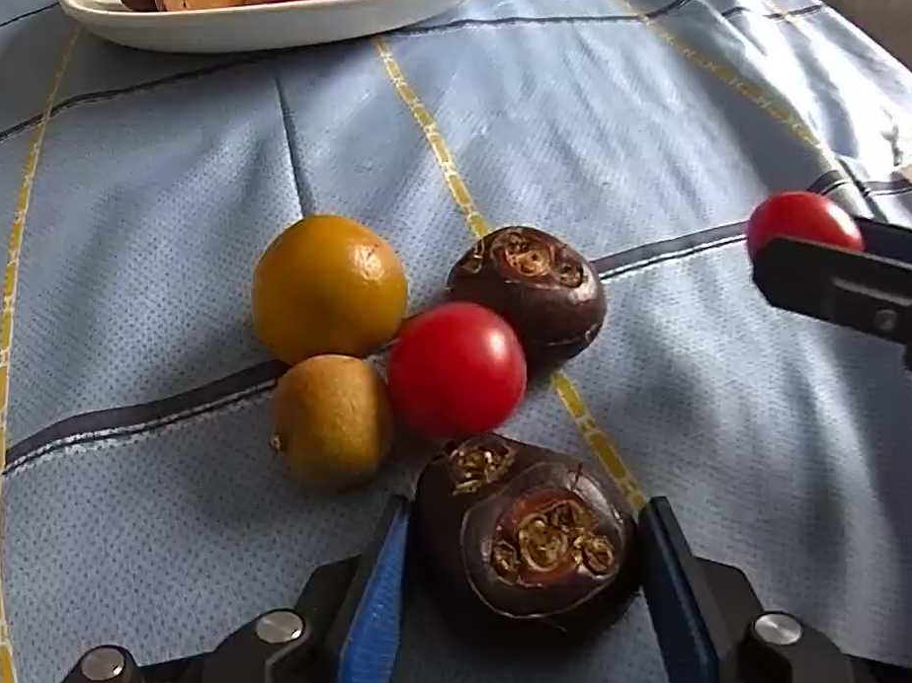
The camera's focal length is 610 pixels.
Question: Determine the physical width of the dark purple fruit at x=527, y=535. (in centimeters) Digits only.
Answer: 4.1

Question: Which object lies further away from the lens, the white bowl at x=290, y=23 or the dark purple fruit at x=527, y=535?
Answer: white bowl

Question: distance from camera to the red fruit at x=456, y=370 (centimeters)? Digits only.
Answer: 12.3

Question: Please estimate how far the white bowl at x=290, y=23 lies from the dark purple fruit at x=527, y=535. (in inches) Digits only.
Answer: 8.1

